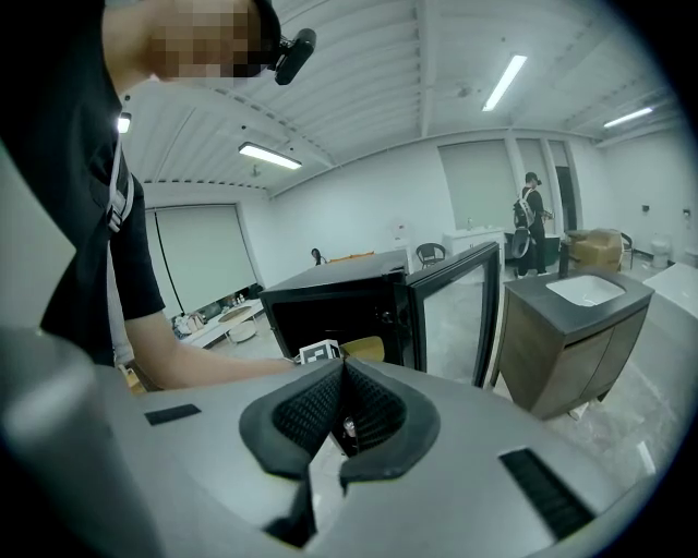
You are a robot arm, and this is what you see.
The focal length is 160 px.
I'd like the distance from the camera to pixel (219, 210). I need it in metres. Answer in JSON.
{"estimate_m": 2.94}
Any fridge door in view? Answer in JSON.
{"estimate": true}
